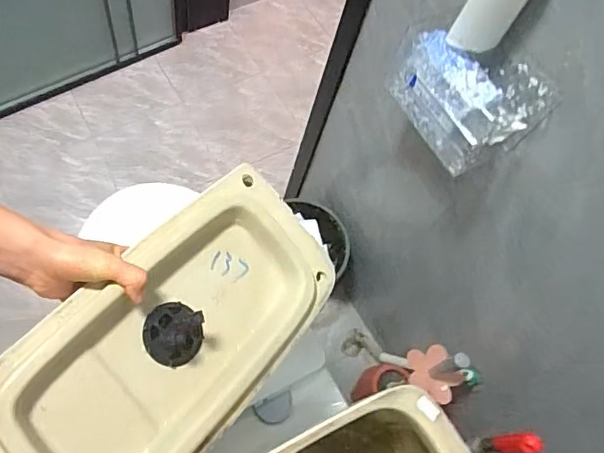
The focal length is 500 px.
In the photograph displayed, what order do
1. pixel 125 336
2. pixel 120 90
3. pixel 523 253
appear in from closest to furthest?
1. pixel 125 336
2. pixel 523 253
3. pixel 120 90

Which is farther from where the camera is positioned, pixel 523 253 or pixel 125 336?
pixel 523 253

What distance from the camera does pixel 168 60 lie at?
167.3 cm

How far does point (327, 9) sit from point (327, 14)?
2.3cm

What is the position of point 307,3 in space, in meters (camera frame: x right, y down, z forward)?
(0.010, -0.888, 1.965)

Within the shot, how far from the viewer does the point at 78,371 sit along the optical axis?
43.9 cm

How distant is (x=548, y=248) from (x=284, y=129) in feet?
3.379

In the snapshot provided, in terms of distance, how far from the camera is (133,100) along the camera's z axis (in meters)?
1.612

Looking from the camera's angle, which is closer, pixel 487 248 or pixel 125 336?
pixel 125 336

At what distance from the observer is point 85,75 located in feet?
5.160

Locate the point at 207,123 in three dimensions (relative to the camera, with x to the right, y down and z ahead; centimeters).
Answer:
(-32.5, -35.0, 164.2)

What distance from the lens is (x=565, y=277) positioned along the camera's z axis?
751 mm

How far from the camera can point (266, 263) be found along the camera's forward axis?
54.9 centimetres

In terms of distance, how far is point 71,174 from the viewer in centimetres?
149.0

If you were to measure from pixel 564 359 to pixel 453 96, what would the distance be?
1.485 ft

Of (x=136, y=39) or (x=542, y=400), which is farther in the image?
(x=136, y=39)

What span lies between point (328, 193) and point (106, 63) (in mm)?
926

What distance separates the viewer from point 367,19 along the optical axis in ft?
2.858

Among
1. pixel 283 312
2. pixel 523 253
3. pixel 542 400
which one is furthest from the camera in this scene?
pixel 542 400

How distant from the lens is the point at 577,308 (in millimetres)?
761

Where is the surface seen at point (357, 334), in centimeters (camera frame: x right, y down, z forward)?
(12.9, 27.4, 136.3)

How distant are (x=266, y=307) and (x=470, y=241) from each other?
1.553 feet

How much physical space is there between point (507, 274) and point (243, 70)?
120.0 centimetres
